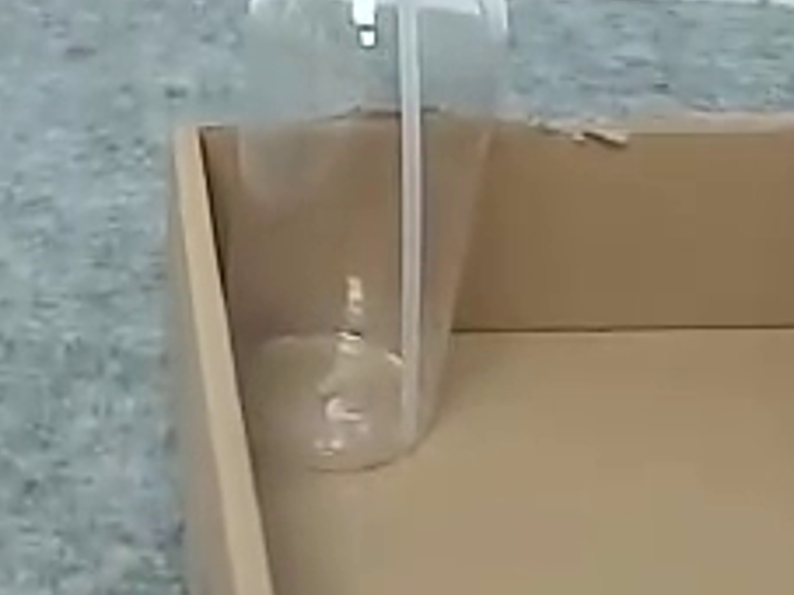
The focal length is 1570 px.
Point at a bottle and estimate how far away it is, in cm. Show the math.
Pixel: (376, 26)
Opposite edges: (250, 31), (500, 61)
Size in pixels = sqrt((500 - 250)**2 + (61 - 31)**2) = 252 px
Actual size ~ 4.3 cm
Depth = focal length * actual size / size in pixels = 1570 * 4.3 / 252 = 26.8 cm
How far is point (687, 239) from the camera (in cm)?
31.7
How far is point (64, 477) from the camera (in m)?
0.283
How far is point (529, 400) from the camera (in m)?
0.318
